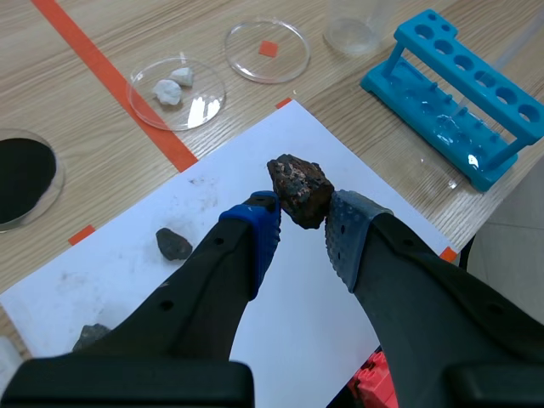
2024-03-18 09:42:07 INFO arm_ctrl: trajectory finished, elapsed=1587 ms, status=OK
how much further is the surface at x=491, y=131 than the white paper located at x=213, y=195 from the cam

0.045 m

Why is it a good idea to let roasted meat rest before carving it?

Resting helps the meat hold on to its juices when it is cut.

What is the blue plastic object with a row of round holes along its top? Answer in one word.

Rack

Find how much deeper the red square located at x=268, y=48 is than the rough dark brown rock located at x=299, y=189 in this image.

0.219 m

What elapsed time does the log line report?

1587 ms

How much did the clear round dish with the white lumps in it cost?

Can't tell from the photo

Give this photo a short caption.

Gripper holding a rock above a table

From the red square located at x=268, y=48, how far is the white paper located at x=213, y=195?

0.187 m

